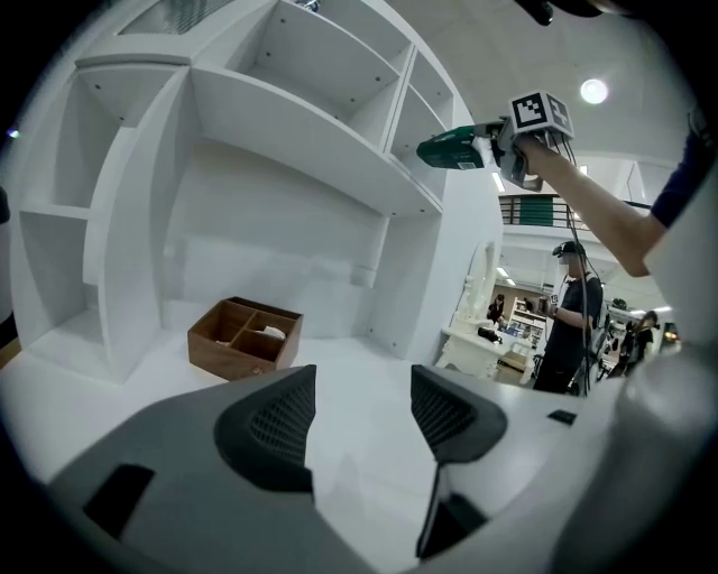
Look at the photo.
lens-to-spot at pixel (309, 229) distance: 50.6 cm.
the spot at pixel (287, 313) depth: 39.2 cm.
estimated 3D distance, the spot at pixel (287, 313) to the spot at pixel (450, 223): 59.4 cm.
